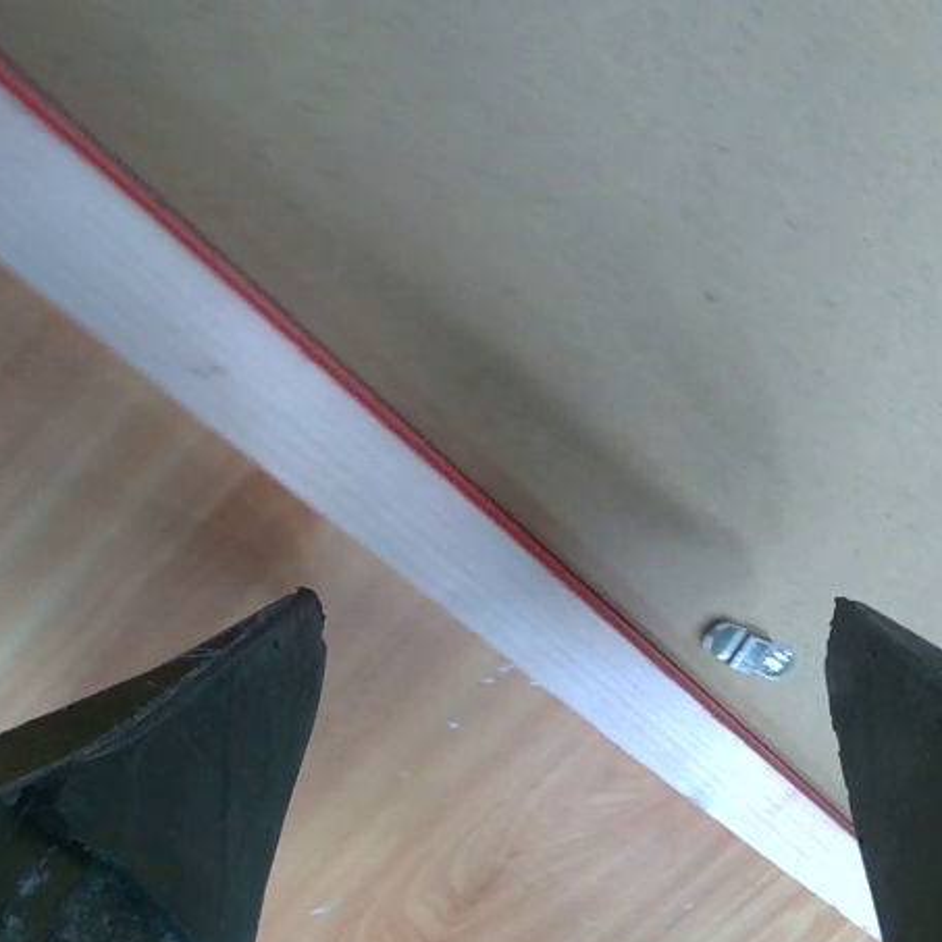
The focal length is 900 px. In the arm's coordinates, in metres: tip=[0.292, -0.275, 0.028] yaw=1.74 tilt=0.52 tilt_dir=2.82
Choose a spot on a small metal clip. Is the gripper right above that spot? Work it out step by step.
Small metal clip: at (743, 649)
Spot straight below the gripper: (568, 607)
Offset right in the image: about 0.040 m
Offset up in the image: about -0.023 m
Image right, in the arm's axes = (cos(yaw), sin(yaw)) = (cos(1.74), sin(1.74)) = (-0.168, 0.986)
Image up, in the arm's axes = (-sin(yaw), cos(yaw)) = (-0.986, -0.168)
Move = offset right * image right + offset up * image up = 0.040 * (-0.168, 0.986) + (-0.023) * (-0.986, -0.168) = (0.016, 0.043) m
Goal = tip + move = (0.292, -0.275) + (0.016, 0.043) = (0.308, -0.232) m
Length of the move = sqrt(0.016^2 + 0.043^2) = 0.046 m
Lined up (within 0.02 m)? 0.046 >= 0.02, so no
